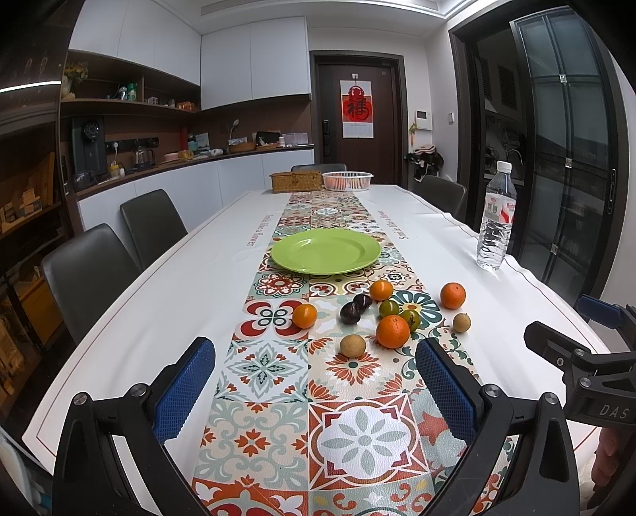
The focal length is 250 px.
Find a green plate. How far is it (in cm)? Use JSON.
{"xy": [325, 251], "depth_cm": 50.7}
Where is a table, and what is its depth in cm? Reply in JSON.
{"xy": [167, 302], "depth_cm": 37.1}
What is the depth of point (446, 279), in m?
0.393
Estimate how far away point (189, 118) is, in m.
1.811
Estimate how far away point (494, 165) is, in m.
1.856
